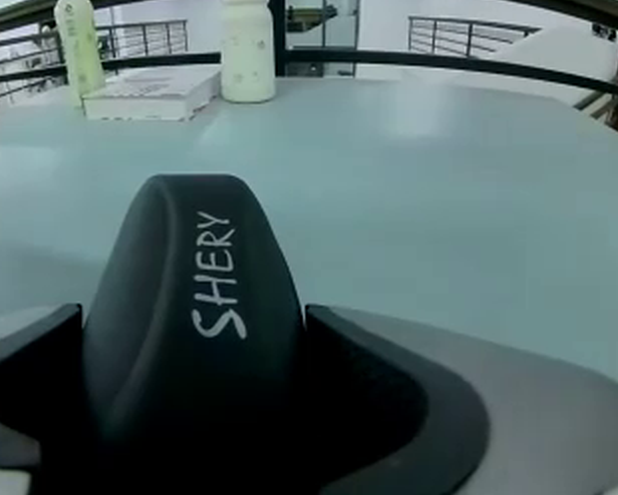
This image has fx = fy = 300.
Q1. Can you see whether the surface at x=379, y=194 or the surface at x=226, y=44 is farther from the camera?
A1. The surface at x=226, y=44

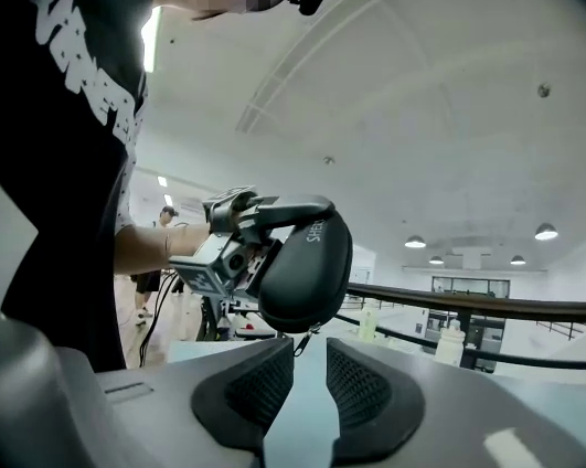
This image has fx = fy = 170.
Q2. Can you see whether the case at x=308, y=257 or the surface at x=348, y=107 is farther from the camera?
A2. The surface at x=348, y=107

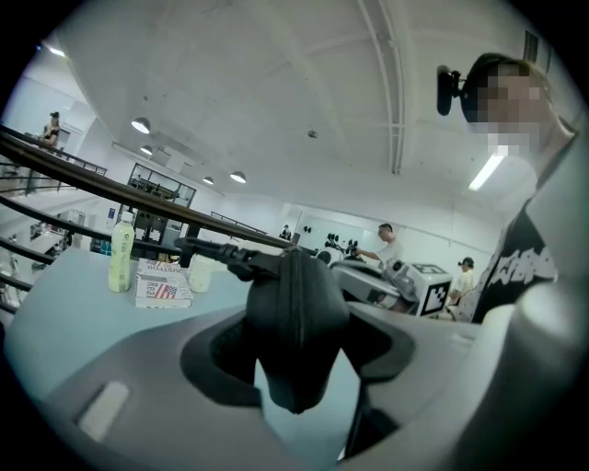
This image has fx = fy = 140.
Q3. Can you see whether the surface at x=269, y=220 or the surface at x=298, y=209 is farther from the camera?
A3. The surface at x=298, y=209

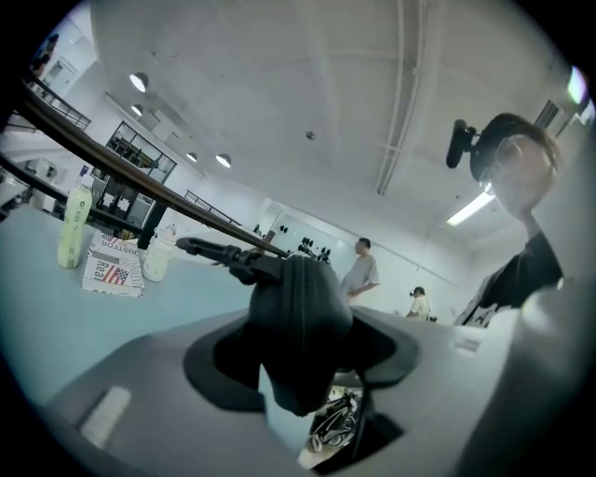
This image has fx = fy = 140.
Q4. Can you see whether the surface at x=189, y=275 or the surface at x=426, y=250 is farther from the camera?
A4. The surface at x=426, y=250

